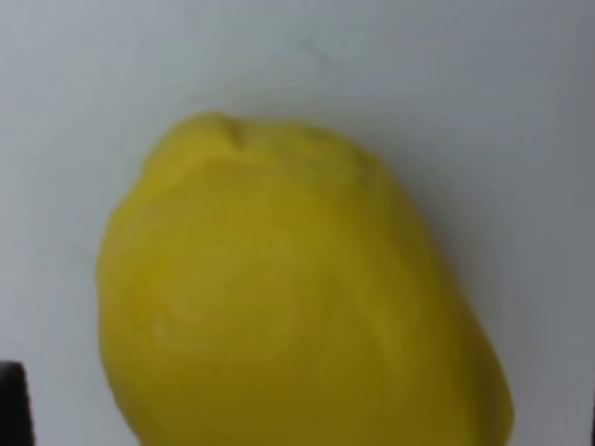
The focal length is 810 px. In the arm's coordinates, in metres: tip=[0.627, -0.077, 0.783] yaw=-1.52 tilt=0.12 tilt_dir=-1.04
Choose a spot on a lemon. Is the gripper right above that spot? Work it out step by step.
Lemon: pixel (300, 358)
Where the gripper would land: (314, 400)
Gap right in the picture ≈ -0.002 m
Gap up in the picture ≈ 0.010 m
Picture right, in the arm's axes = (cos(yaw), sin(yaw)) = (cos(-1.52), sin(-1.52)) = (0.051, -0.999)
Picture up, in the arm's axes = (-sin(yaw), cos(yaw)) = (0.999, 0.051)
Move = gap right × picture right + gap up × picture up = -0.002 × (0.051, -0.999) + 0.010 × (0.999, 0.051) = (0.010, 0.003) m
Target = tip + move = (0.627, -0.077) + (0.010, 0.003) = (0.637, -0.074) m
Distance to move = √(0.010² + 0.003²) = 0.010 m
Lined up (within 0.02 m)? 0.010 < 0.02, so yes
